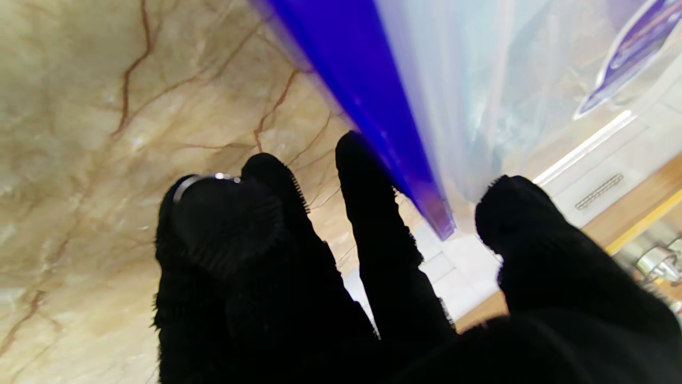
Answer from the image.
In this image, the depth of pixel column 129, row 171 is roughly 11.2 centimeters.
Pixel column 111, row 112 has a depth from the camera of 9.3 centimeters.
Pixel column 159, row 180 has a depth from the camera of 12.2 centimeters.
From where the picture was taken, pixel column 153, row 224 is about 13.9 centimeters away.
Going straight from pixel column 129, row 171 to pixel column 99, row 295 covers 9.4 centimeters.
